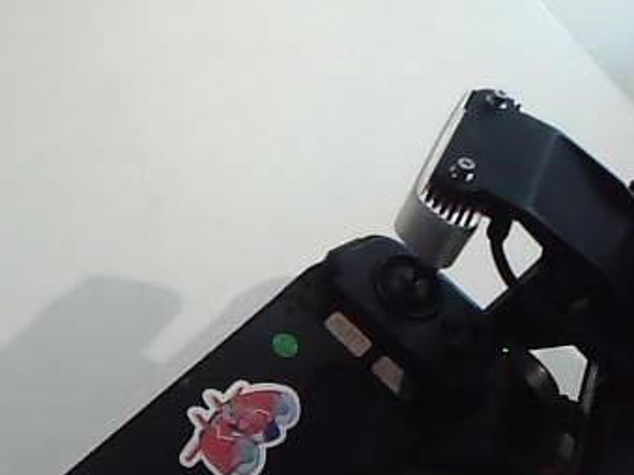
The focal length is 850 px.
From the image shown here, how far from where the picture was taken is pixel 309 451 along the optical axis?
0.929ft

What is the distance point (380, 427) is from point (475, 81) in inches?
9.80

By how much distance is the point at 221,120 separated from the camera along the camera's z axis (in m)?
0.398

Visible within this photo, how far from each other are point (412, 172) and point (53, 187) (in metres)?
0.180

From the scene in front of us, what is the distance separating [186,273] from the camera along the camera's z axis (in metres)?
0.354

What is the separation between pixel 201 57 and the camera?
410 mm

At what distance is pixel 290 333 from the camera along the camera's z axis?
30.2 cm

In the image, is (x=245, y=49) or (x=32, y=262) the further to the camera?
(x=245, y=49)

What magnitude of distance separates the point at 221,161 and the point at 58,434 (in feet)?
0.479

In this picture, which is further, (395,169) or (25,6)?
(395,169)

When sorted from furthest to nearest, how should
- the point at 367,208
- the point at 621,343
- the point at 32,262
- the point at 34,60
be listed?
the point at 367,208 → the point at 34,60 → the point at 32,262 → the point at 621,343

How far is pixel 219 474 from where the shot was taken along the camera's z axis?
0.878 feet

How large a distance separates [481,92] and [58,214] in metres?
0.171

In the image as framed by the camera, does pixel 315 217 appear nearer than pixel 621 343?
No

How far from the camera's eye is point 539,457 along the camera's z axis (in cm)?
29.4

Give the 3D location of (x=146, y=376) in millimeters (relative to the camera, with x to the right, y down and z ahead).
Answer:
(-66, 54, 325)

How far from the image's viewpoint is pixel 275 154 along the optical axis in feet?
1.322

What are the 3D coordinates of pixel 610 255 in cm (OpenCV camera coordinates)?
(9.6, 0.6, 29.0)

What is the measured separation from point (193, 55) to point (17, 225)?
5.06 inches

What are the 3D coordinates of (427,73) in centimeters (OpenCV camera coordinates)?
(5.9, -8.9, 47.1)

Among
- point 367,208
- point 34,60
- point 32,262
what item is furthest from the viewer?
point 367,208

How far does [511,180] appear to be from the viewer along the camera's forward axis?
0.920 ft

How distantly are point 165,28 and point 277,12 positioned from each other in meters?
0.067
